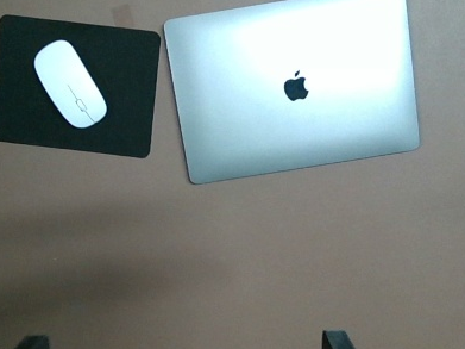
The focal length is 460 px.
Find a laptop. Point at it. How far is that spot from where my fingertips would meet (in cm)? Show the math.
Where the fingertips would meet: pixel (188, 342), depth ~ 16.4 cm
Laptop: pixel (300, 82), depth ~ 58.5 cm
Ahead = object depth - fingertip depth = 58.5 - 16.4 = 42.1 cm
Right of the fingertips ~ 11.5 cm
Down from the fingertips ~ -17.1 cm
Distance = sqrt(ahead**2 + right**2 + down**2) = sqrt(42.1**2 + 11.5**2 + (-17.1)**2) = 46.9 cm
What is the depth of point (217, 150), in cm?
59.9
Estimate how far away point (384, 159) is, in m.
0.603
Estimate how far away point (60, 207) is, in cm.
61.5
